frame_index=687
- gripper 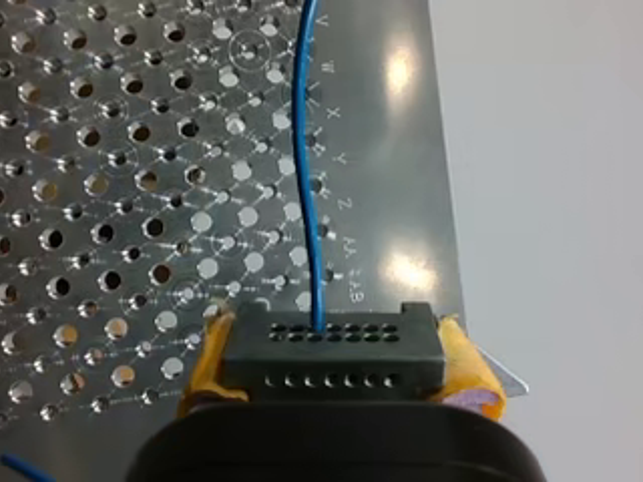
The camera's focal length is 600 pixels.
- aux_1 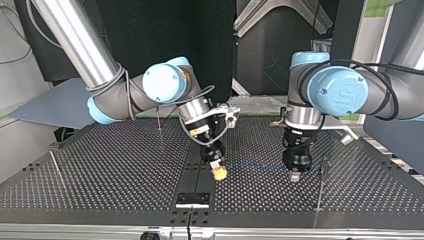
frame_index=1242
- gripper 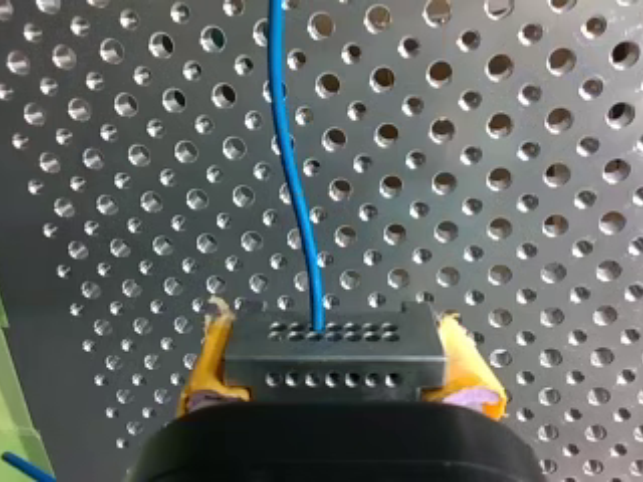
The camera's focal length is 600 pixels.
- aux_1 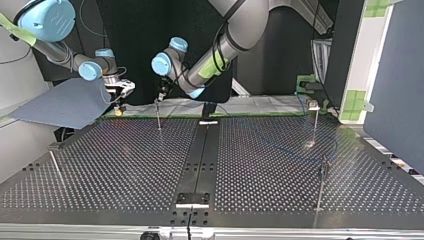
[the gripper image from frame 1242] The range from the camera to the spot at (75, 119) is 24.4 cm.
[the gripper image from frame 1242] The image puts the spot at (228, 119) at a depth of 23.5 cm.
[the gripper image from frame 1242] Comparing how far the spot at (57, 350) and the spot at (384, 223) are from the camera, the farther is the spot at (57, 350).
